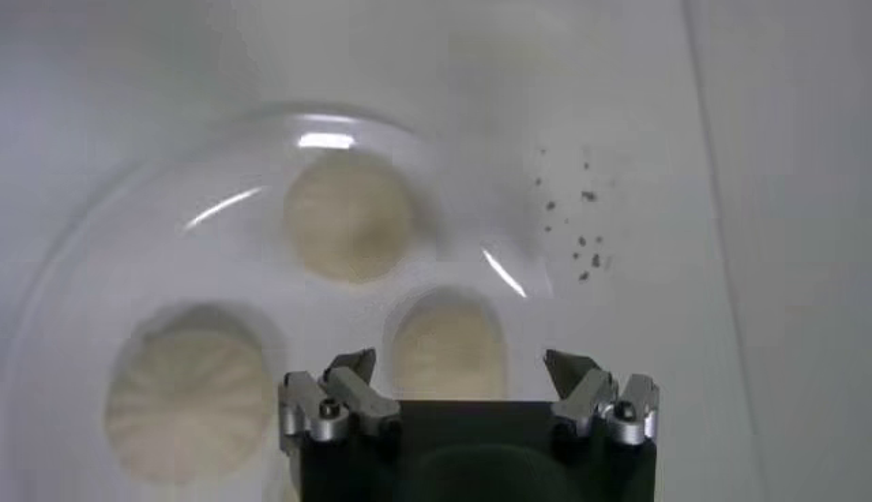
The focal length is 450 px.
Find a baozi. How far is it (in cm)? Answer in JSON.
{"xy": [450, 348], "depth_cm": 30.2}
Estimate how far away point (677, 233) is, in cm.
38.0
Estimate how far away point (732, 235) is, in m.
0.40
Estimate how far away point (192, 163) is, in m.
0.26
